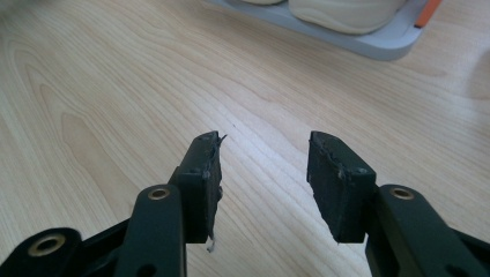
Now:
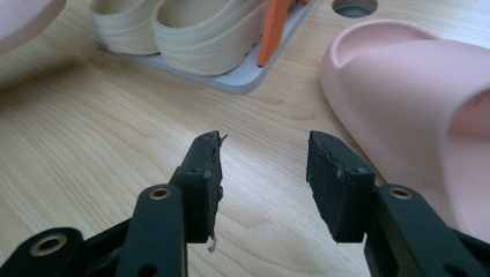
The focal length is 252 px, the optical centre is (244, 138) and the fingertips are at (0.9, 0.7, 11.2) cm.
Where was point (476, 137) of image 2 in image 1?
out of view
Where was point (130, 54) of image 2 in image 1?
[241, 2]
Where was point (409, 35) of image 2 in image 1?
out of view
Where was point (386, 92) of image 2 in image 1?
out of view
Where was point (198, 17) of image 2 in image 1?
out of view
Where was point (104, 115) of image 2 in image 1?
[211, 72]
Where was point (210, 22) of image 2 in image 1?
out of view
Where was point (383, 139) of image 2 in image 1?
out of view
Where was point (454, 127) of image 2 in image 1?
out of view
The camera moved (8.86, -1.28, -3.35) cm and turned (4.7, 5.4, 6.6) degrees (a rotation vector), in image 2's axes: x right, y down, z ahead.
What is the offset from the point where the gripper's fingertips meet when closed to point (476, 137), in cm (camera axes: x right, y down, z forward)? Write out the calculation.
Match in image 1: out of view, so can't triangulate
Depth ≈ 17.4 cm
Right of the camera ≈ 16.2 cm
Down from the camera ≈ 0.0 cm
Offset = (right, down, depth) − fingertips = (16.2, 0.0, 17.4) − (0.9, 0.7, 11.2) = (15.3, -0.7, 6.2) cm
Between the fingers? no
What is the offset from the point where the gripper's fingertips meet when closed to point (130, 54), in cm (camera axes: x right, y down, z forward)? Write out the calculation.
Match in image 1: (241, 2)
Lens distortion: small
Corrected for the turn = (241, 2) rotated by (-4.7, -5.4, -6.6) degrees = (204, 29)
Parallax in x = 204 − 130 = 74 px
Pixels from centre = 204 − 244 = -40 px
Depth = (focal length × move right − pixels from centre × move ahead) ÷ parallax = (252 × 8.86 − (-40) × (-3.35)) ÷ 74 = (2232.72 − 134) ÷ 74 = 2098.72 ÷ 74 = 28.4 cm
Right of the camera ≈ -13.0 cm
Down from the camera ≈ -9.5 cm
Offset = (right, down, depth) − fingertips = (-13.0, -9.5, 28.4) − (0.9, 0.7, 11.2) = (-13.9, -10.2, 17.2) cm
Between the fingers? no
